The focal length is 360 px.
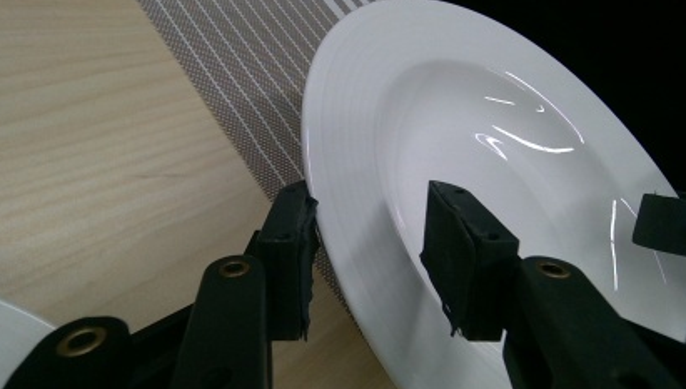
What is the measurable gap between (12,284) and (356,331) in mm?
142

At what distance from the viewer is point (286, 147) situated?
21.7 centimetres

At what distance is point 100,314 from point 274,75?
170 millimetres

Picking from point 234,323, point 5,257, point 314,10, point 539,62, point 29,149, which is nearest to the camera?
point 234,323

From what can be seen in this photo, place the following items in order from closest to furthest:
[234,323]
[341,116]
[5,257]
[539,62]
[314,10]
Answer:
[234,323] < [341,116] < [5,257] < [539,62] < [314,10]

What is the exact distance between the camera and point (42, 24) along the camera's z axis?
189 millimetres

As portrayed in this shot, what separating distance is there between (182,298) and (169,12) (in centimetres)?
18.3

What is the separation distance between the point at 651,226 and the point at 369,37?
0.470 ft

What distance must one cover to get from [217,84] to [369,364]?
17.9 centimetres

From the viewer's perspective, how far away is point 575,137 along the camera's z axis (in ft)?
0.649

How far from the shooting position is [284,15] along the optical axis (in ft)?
0.918

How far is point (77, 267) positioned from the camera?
0.144 m

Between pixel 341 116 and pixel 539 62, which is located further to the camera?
pixel 539 62

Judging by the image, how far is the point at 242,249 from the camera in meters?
0.177

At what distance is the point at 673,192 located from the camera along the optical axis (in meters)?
0.198

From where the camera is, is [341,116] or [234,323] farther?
[341,116]

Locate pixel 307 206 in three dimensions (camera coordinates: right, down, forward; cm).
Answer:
(-0.9, 0.3, 9.3)

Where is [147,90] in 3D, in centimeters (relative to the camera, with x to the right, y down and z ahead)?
(-10.7, -5.6, 19.6)

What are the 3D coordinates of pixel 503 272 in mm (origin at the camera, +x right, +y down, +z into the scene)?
(32, 16, 73)

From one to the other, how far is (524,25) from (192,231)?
0.403 meters

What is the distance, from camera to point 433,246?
94 millimetres

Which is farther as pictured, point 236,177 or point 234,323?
point 236,177

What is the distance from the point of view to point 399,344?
0.087 metres
